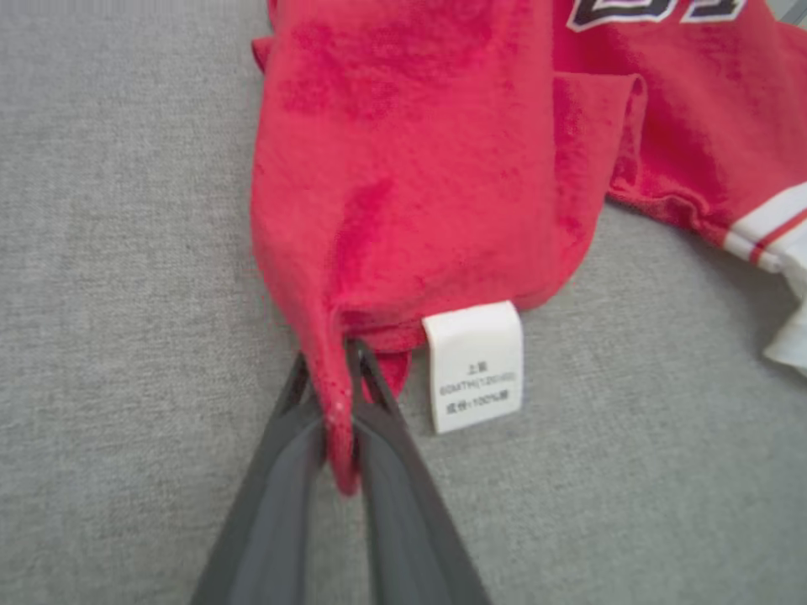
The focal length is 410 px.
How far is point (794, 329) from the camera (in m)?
0.14
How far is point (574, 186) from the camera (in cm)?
14.5
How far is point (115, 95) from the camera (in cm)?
14.6
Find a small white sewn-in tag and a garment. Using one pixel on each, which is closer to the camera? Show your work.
Small white sewn-in tag: at (473, 334), depth ≈ 10.4 cm
Garment: at (761, 145), depth ≈ 16.2 cm
Compare the depths: 10.4 < 16.2
Answer: small white sewn-in tag
